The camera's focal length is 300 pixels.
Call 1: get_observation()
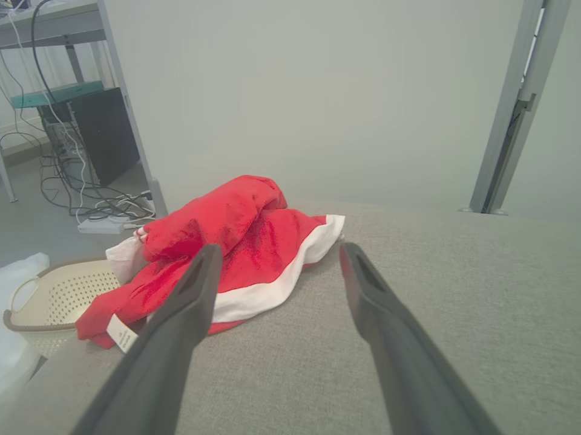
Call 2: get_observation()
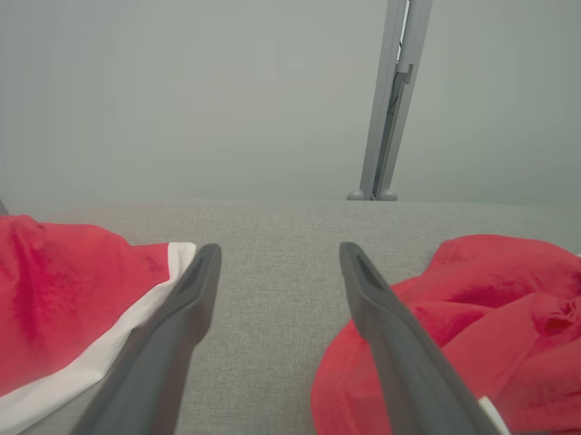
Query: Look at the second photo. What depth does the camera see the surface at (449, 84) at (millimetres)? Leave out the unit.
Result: 580
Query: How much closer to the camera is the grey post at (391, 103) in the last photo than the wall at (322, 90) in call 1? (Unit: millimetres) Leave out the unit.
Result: 110
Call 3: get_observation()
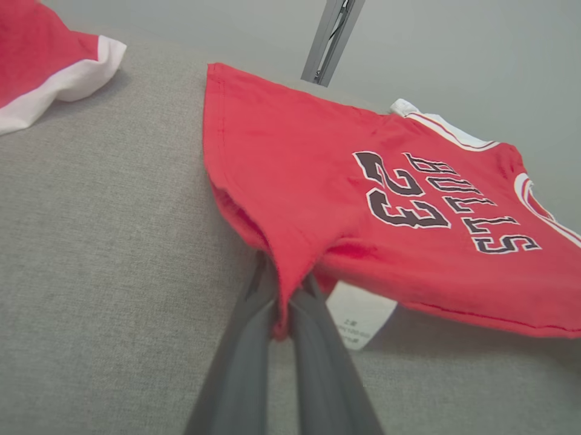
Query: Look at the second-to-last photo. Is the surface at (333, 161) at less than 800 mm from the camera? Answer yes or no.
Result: yes
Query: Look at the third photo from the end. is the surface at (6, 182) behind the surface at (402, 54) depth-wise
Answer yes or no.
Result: yes
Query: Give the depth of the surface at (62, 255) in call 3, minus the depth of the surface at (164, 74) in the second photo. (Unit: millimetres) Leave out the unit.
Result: -420
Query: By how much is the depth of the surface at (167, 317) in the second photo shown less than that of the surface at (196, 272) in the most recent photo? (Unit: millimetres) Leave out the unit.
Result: 111
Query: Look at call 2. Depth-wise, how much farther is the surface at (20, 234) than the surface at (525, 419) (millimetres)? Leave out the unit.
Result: 59
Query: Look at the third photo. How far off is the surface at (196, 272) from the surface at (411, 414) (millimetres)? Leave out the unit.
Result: 159
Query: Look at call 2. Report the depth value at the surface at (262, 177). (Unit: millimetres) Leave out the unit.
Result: 695
